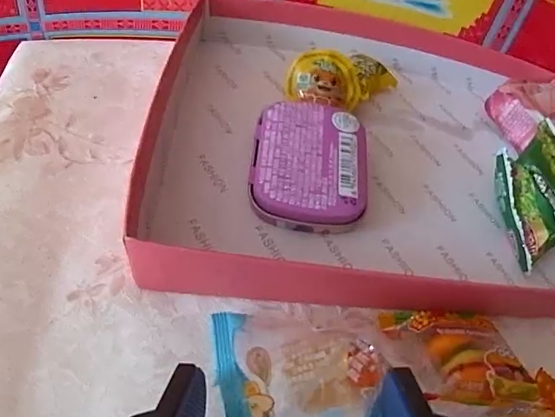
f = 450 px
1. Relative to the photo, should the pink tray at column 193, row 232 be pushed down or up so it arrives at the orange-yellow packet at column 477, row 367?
down
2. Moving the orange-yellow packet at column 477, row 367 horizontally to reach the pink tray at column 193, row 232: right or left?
left
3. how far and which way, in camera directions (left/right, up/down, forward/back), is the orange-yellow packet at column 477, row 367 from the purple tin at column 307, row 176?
right 54 mm / down 67 mm / back 40 mm
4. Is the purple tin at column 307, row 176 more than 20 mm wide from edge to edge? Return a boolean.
true
